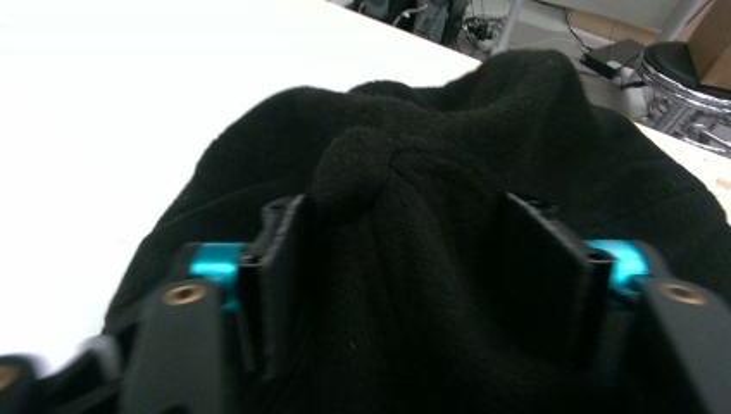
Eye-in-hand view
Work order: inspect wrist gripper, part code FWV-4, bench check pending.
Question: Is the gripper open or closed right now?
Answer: The gripper is open, with its two fingers spread apart.

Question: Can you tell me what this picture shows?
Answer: A gripper with two dark fingers and blue-green accents is held over a bunched-up piece of black fabric on a white tabletop, with cables and a round stool in the background.

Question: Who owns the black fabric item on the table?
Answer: I can't tell from the photo who owns it.

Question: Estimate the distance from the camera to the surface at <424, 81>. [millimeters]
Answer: 312

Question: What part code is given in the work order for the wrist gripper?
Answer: The part code given is FWV-4.

